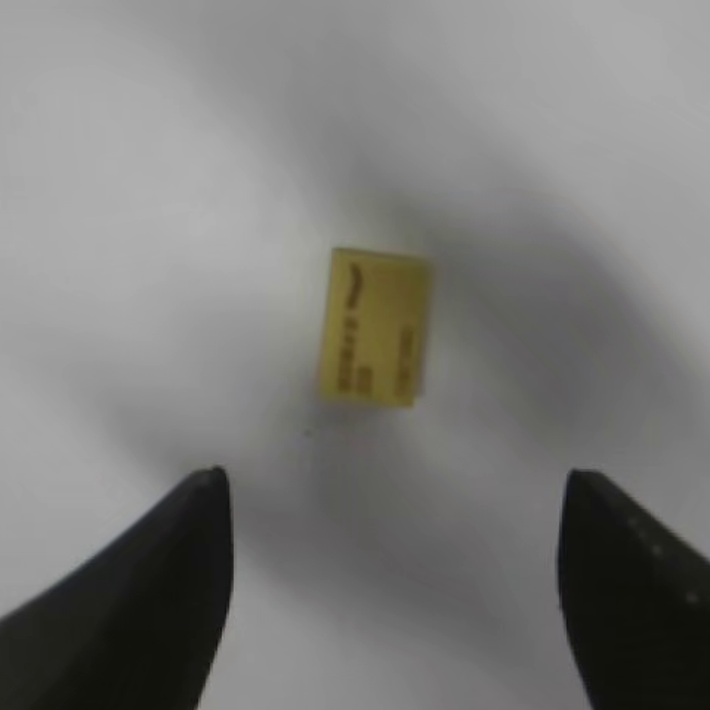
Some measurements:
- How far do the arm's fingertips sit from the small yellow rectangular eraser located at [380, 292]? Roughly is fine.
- ~0.05 meters.
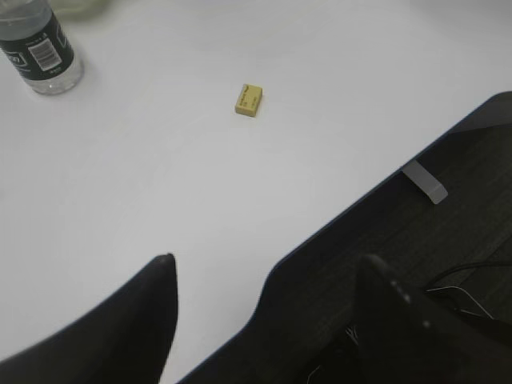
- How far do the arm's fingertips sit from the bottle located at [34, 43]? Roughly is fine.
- ~0.33 meters.
